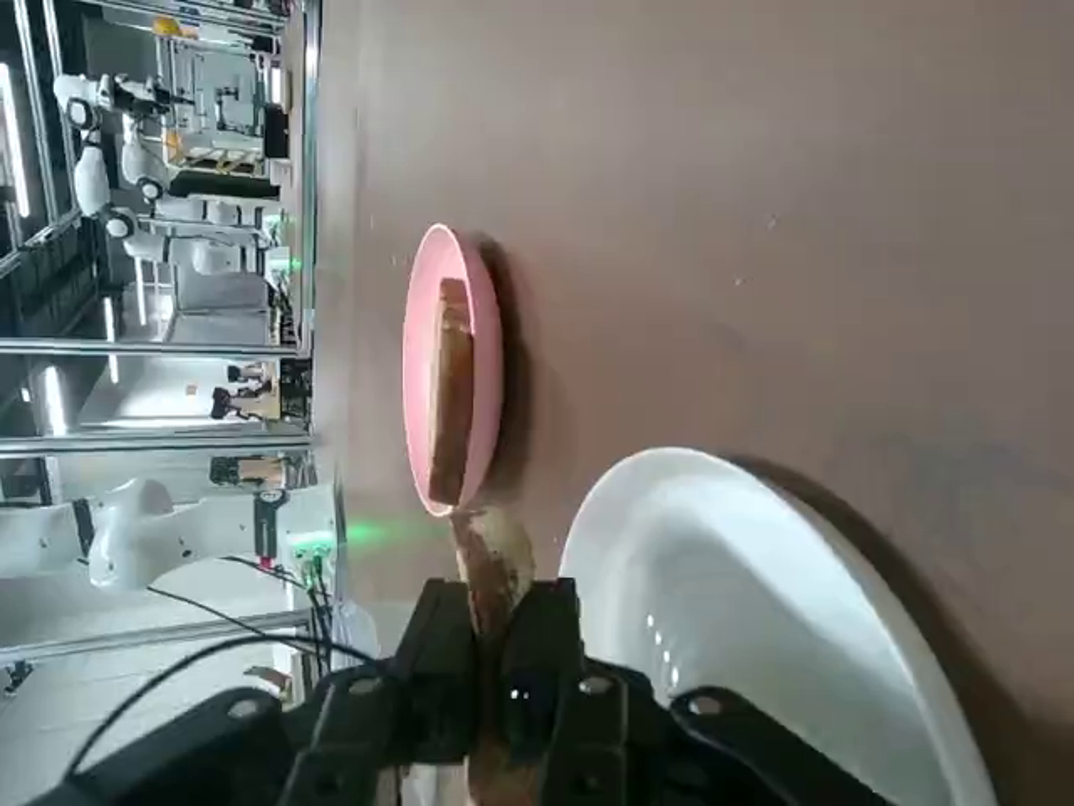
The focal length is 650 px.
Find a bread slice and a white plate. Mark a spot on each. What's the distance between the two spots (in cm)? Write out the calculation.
Bread slice: pixel (453, 351), depth ≈ 34.2 cm
White plate: pixel (717, 583), depth ≈ 20.8 cm
Gap in the image plane ≈ 13.4 cm
Depth gap = 34.2 − 20.8 = 13.4 cm
Distance = √(gap in the image plane² + depth gap²) = √(13.4² + 13.4²) = 19.0 cm
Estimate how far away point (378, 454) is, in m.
0.828
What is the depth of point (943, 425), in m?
0.141
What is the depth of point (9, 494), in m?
4.633
